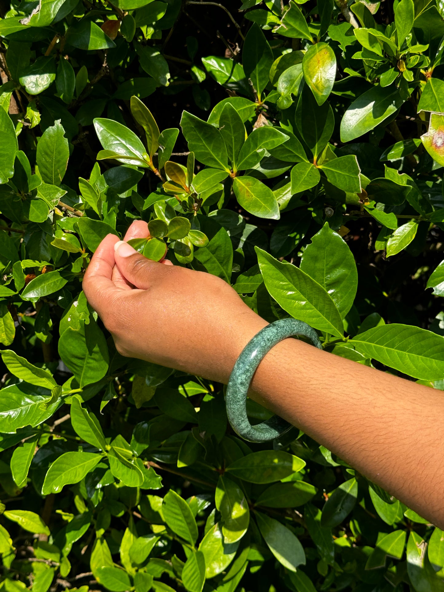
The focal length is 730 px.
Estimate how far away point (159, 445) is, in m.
0.540
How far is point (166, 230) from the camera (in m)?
0.415
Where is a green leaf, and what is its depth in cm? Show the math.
Location: (332, 267)
Edges: (318, 233), (348, 309)
Size in the image = sqrt((348 - 318)^2 + (309 - 233)^2) = 82 px
Physical size: about 5.0 cm
Depth = focal length * physical size / size in the image = 730 * 5.0 / 82 = 44.5 cm
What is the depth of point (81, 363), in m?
0.472
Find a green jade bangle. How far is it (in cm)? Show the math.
Location: (248, 373)
Edges: (241, 437), (282, 318)
Size in the image = sqrt((282 - 241)^2 + (437 - 318)^2) = 126 px
Physical size: about 6.6 cm
Depth = focal length * physical size / size in the image = 730 * 6.6 / 126 = 38.2 cm
